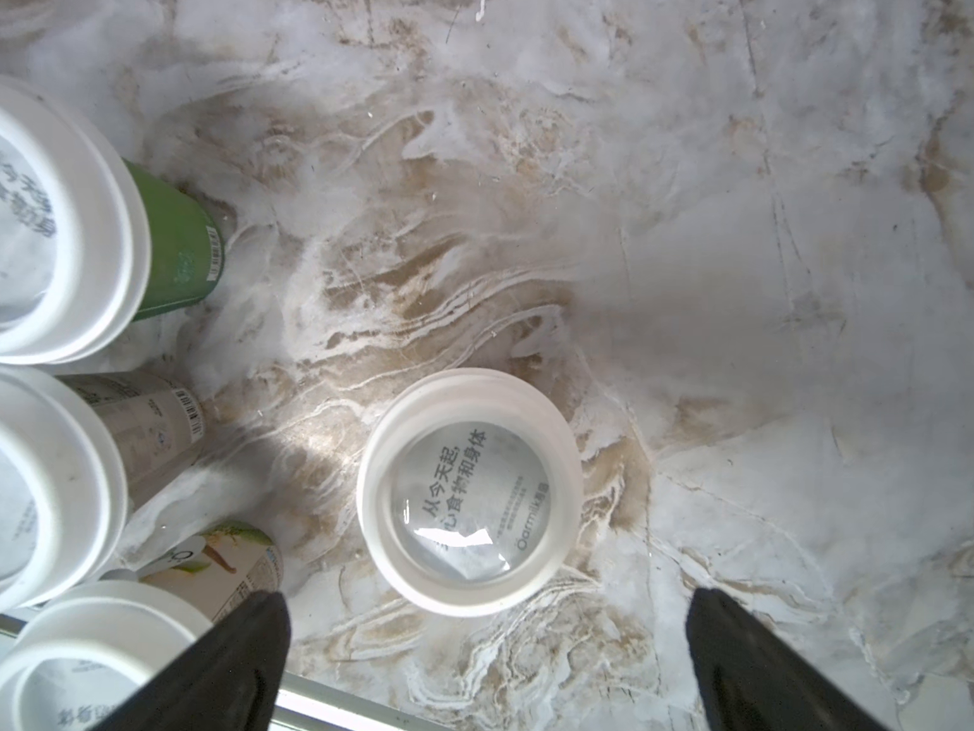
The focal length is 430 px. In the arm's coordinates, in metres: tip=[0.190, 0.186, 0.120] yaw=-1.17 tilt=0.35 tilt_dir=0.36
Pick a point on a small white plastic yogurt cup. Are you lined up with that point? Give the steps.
Small white plastic yogurt cup: pixel (471, 475)
Where the gripper would land: (490, 534)
Error right in the picture ~ -0.006 m
Error up in the picture ~ 0.018 m
Picture right, in the arm's axes = (cos(yaw), sin(yaw)) = (cos(-1.17), sin(-1.17)) = (0.390, -0.921)
Picture up, in the arm's axes = (-sin(yaw), cos(yaw)) = (0.921, 0.390)
Move = error right * picture right + error up * picture up = -0.006 * (0.390, -0.921) + 0.018 * (0.921, 0.390) = (0.014, 0.013) m
New position = tip + move = (0.190, 0.186) + (0.014, 0.013) = (0.204, 0.199) m
Distance to move = sqrt(0.014**2 + 0.013**2) = 0.019 m
Lined up (within 0.02 m)? 0.019 < 0.02, so yes
